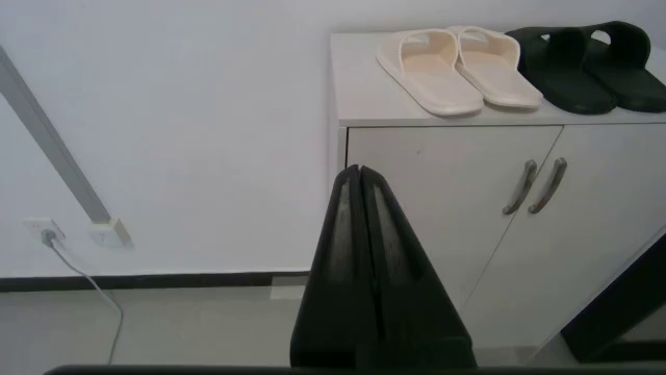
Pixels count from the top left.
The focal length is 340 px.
1. Is the spot at 131,36 or the spot at 612,200 the nearer one? Answer in JSON.
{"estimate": "spot at 612,200"}
2. Is the spot at 87,72 or the spot at 163,136 the nearer one? Answer in JSON.
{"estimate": "spot at 87,72"}
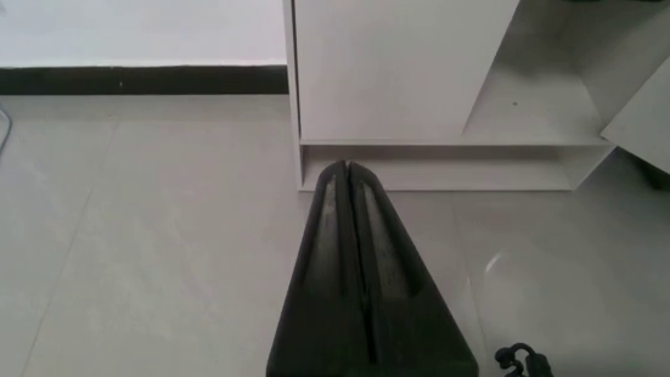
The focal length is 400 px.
3. Is the spot at 490,51 or the spot at 417,192 the nearer one? Answer in JSON.
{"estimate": "spot at 490,51"}
4. Is the spot at 215,96 or the spot at 172,235 the nearer one? Answer in JSON.
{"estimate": "spot at 172,235"}
